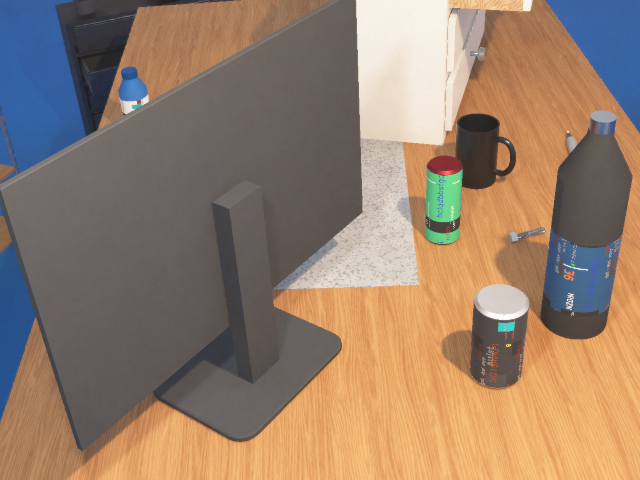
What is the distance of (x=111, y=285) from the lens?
0.894 m

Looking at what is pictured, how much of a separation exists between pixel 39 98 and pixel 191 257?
2.534 m

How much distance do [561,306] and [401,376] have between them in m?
0.231

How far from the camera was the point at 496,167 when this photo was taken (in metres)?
1.492

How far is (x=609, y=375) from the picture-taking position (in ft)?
3.675

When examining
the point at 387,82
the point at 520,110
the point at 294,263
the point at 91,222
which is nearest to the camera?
the point at 91,222

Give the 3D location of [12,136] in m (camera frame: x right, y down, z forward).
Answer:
(-1.067, -0.359, 3.054)

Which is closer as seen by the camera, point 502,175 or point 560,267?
point 560,267

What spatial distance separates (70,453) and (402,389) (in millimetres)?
416

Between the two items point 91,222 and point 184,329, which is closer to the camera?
point 91,222

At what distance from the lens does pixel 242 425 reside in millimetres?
1071

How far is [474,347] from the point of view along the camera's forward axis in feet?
3.594

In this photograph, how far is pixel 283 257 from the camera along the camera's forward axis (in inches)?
44.96

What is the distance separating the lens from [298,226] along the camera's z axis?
1.148 metres

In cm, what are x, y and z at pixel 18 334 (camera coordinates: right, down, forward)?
(-75.2, 23.6, 219.5)

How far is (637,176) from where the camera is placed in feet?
4.905

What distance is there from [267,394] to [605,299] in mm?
455
